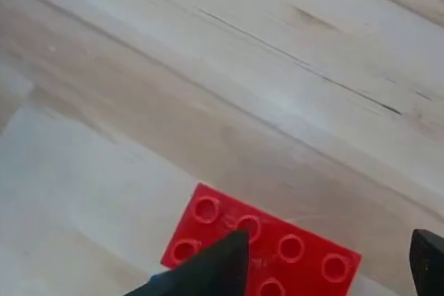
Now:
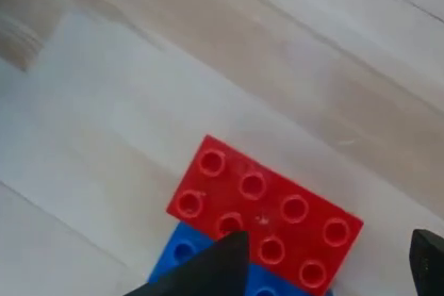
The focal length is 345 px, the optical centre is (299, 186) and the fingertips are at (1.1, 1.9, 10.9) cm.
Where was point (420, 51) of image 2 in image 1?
[356, 130]
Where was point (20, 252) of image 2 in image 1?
out of view
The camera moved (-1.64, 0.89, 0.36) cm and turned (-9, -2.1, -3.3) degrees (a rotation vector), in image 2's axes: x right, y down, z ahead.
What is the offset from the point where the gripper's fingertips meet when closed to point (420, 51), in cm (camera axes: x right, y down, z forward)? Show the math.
In image 1: (356, 130)
Lens distortion: small
Without the rotation = (356, 130) rotated by (9, 2.1, 3.3) degrees = (376, 76)
Parallax in x = 376 - 420 = -44 px
Pixels from centre = 376 - 299 = 77 px
Depth = (focal length * move right - pixels from centre * move ahead) / parallax = (345 * (-1.64) - 77 * 0.36) / (-44) = (-565.8 - 27.72) / (-44) = -593.52 / (-44) = 13.5 cm
Right of the camera = (x - centre x) * depth / focal length = (420 - 299) * 13.5 / 345 = 4.7 cm
Down from the camera = (y - centre y) * depth / focal length = (51 - 186) * 13.5 / 345 = -5.3 cm
Offset = (right, down, depth) - fingertips = (4.7, -5.3, 13.5) - (1.1, 1.9, 10.9) = (3.6, -7.2, 2.6) cm
If I closed now, would that point be between the fingertips? no
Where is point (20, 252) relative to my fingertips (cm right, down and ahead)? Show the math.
In image 1: out of view, so can't triangulate
Depth by eye ~ 14.3 cm
Right of the camera ~ -11.7 cm
Down from the camera ~ 2.8 cm
Offset = (right, down, depth) - fingertips = (-11.7, 2.8, 14.3) - (1.1, 1.9, 10.9) = (-12.8, 0.9, 3.4) cm
If I closed now, would that point be between the fingertips? no
